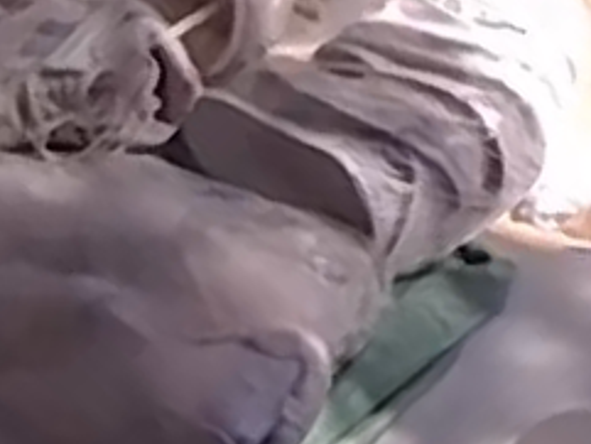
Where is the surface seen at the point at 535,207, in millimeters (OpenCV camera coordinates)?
(224, -14, 1385)

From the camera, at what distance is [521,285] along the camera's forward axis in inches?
51.77

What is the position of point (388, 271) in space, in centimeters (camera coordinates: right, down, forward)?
(8.0, 4.2, 128.3)

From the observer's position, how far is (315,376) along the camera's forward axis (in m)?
1.09

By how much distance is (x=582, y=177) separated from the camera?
4.542 ft

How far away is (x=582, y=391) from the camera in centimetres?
125.4

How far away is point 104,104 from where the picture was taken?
1.23m

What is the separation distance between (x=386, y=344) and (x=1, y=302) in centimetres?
34.1

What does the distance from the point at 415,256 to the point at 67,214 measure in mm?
312

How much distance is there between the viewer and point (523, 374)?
4.146 feet

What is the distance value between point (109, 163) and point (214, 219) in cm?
11.2

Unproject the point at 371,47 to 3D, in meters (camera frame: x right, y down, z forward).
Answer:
(0.067, -0.151, 1.310)

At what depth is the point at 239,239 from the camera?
45.81 inches

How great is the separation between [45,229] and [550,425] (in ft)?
1.45

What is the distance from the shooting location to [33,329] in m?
1.08

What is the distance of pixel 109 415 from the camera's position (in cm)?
106.8
